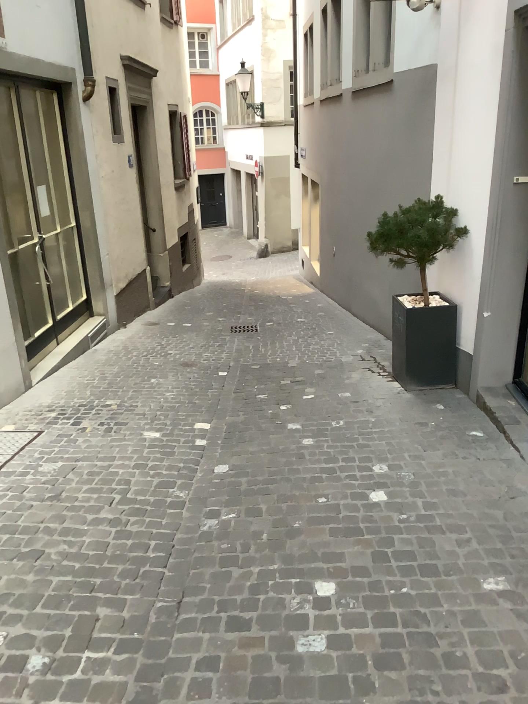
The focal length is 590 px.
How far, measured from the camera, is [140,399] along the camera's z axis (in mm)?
4758

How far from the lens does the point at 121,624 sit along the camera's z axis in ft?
7.28

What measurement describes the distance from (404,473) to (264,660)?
1572 millimetres

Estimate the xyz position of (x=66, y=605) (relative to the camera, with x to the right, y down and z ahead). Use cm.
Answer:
(-79, 101, 232)

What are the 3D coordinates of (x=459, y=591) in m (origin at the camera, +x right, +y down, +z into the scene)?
(0.76, 0.94, 2.29)

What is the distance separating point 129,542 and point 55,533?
377 millimetres

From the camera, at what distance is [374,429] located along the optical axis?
4.00 metres

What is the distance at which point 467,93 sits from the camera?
14.1 feet

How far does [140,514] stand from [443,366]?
282 cm

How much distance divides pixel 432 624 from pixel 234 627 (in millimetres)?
722

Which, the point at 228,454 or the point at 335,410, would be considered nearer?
the point at 228,454

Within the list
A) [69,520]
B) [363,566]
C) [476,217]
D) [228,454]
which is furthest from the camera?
[476,217]

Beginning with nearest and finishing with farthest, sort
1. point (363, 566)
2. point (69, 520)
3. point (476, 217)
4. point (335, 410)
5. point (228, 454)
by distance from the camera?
point (363, 566)
point (69, 520)
point (228, 454)
point (476, 217)
point (335, 410)

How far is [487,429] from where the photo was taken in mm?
3869

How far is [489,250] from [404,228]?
2.71ft

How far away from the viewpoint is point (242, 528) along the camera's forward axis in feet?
9.36

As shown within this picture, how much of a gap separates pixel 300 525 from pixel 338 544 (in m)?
0.25

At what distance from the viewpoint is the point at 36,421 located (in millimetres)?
4297

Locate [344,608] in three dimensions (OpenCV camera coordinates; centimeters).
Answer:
(30, 98, 224)

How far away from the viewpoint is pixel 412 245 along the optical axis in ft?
14.8

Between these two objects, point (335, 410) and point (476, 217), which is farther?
point (335, 410)

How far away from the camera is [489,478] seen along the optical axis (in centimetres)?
319

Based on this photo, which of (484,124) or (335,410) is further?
(335,410)
